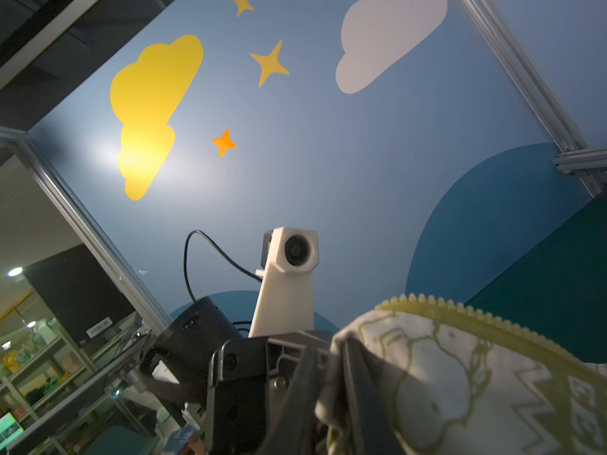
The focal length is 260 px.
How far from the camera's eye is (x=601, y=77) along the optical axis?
0.413 meters

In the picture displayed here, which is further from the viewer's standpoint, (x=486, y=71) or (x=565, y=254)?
(x=486, y=71)

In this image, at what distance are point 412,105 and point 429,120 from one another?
5.3cm

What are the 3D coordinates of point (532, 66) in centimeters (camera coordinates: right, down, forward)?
(51.1, -33.5, 50.3)

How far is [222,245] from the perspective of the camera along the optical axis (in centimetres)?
66.2

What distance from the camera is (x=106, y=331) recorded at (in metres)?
0.755

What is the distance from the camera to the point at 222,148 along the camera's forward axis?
0.632 meters

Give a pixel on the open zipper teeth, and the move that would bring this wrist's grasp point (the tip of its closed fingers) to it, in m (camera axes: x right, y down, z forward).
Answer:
(471, 315), offset (0.056, -0.013, -0.004)

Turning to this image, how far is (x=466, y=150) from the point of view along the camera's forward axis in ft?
1.889

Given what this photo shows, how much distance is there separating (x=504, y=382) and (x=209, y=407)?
0.468 ft

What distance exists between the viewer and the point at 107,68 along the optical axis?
63.3 centimetres

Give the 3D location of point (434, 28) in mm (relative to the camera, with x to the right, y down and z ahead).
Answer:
(310, -440, 547)

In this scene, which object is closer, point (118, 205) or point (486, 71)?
point (486, 71)

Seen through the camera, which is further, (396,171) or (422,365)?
(396,171)

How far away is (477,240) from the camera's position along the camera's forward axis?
23.55 inches

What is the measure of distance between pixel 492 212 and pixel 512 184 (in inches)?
3.06

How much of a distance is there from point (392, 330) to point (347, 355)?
0.063 ft

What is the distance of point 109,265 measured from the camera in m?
0.672
